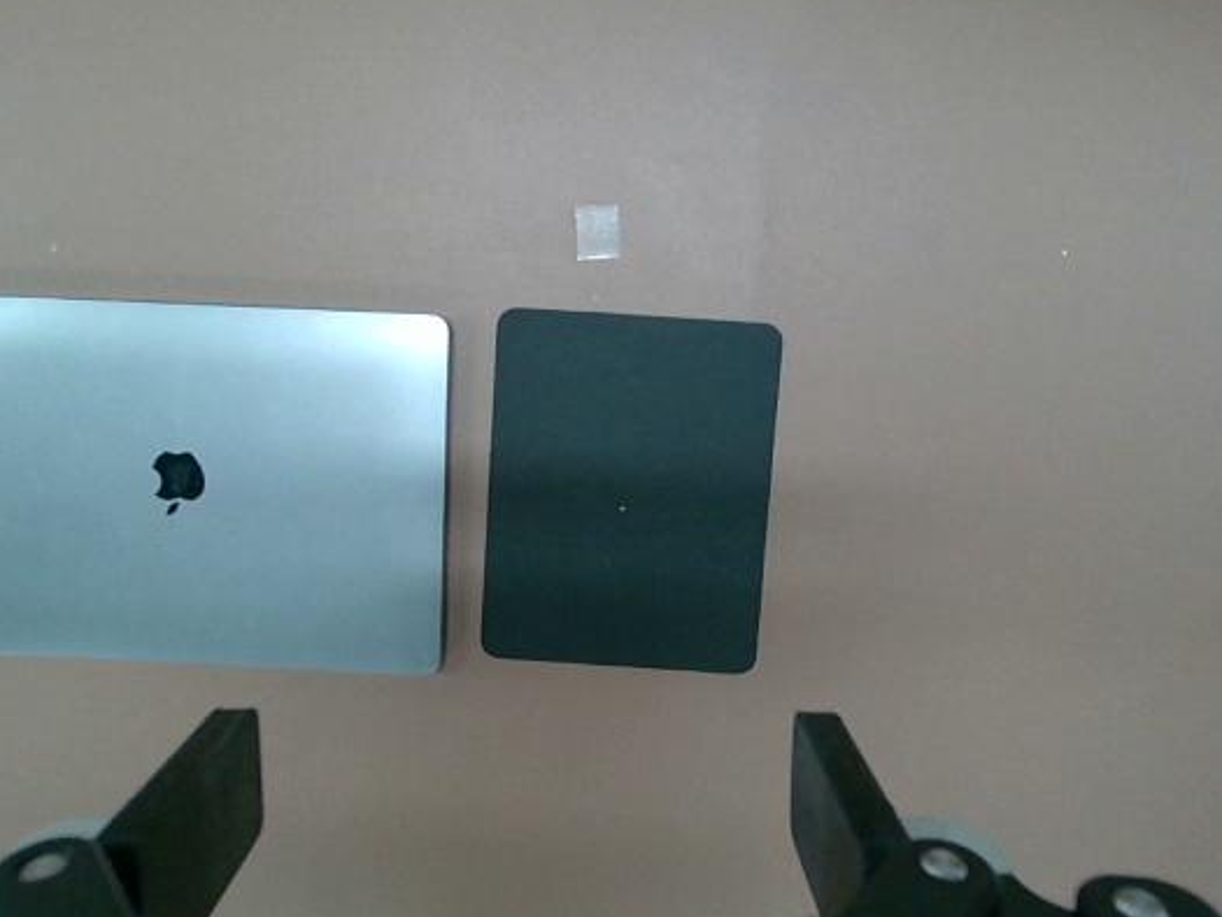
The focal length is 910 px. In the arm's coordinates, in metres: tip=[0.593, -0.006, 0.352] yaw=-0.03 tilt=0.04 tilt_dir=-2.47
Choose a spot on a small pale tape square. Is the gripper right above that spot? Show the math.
Small pale tape square: pixel (601, 243)
Where the gripper would land: (586, 428)
Offset right in the image ≈ 0.011 m
Offset up in the image ≈ 0.106 m
Image right, in the arm's axes = (cos(yaw), sin(yaw)) = (cos(-0.03), sin(-0.03)) = (1.000, -0.030)
Image up, in the arm's axes = (-sin(yaw), cos(yaw)) = (0.030, 1.000)
Move = offset right × image right + offset up × image up = 0.011 × (1.000, -0.030) + 0.106 × (0.030, 1.000) = (0.014, 0.106) m
New position = tip + move = (0.593, -0.006) + (0.014, 0.106) = (0.607, 0.100) m
Length of the move = √(0.014² + 0.106²) = 0.107 m
Lined up (within 0.02 m)? 0.107 ≥ 0.02, so no
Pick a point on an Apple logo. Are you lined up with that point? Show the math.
Apple logo: pixel (182, 475)
Where the gripper would land: (586, 428)
Offset right in the image ≈ -0.233 m
Offset up in the image ≈ -0.022 m
Image right, in the arm's axes = (cos(yaw), sin(yaw)) = (cos(-0.03), sin(-0.03)) = (1.000, -0.030)
Image up, in the arm's axes = (-sin(yaw), cos(yaw)) = (0.030, 1.000)
Move = offset right × image right + offset up × image up = -0.233 × (1.000, -0.030) + (-0.022) × (0.030, 1.000) = (-0.234, -0.015) m
New position = tip + move = (0.593, -0.006) + (-0.234, -0.015) = (0.359, -0.021) m
Length of the move = √((-0.234)² + (-0.015)²) = 0.234 m
Lined up (within 0.02 m)? 0.234 ≥ 0.02, so no
